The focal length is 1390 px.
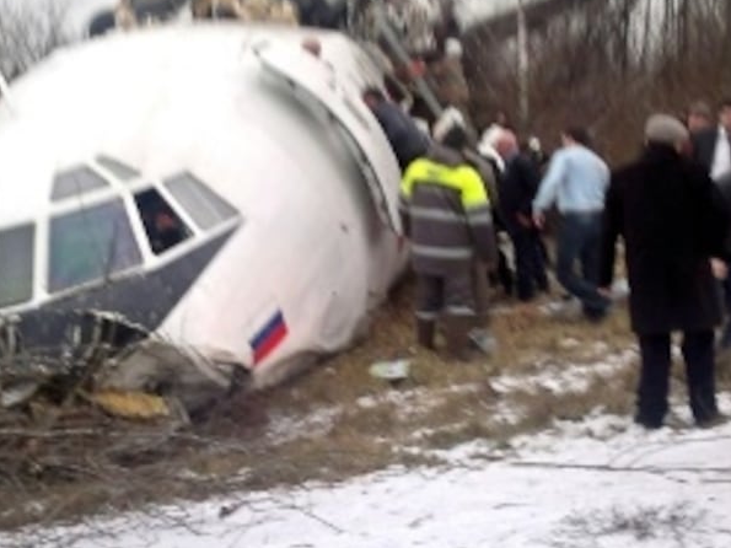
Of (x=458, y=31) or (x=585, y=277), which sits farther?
(x=458, y=31)

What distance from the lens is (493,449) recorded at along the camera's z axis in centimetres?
745

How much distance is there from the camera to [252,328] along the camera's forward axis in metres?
9.14

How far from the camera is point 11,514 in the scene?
6118 millimetres

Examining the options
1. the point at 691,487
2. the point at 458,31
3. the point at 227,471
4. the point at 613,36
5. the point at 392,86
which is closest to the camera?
the point at 691,487

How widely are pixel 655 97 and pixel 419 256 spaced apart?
42.3ft

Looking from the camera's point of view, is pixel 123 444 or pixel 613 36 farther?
pixel 613 36

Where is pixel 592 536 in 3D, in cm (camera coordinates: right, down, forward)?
(90, 104, 563)

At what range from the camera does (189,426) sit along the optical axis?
27.3 ft

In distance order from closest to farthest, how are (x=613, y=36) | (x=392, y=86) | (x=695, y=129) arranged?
(x=695, y=129) → (x=392, y=86) → (x=613, y=36)

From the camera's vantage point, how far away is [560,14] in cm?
2262

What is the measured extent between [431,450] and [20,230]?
320 centimetres

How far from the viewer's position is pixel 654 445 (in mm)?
6927

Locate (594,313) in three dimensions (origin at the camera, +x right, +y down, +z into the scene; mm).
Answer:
(1746, 303, 10752)

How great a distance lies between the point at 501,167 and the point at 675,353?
3.41m

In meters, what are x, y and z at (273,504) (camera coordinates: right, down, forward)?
(-0.44, 1.09, 6.64)

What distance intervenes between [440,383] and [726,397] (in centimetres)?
216

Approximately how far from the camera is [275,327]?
30.9 ft

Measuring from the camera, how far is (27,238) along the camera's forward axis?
895 centimetres

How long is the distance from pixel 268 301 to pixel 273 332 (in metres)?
0.21

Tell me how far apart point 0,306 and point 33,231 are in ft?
1.88

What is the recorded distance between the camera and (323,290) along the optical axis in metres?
10.1

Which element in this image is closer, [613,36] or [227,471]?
[227,471]
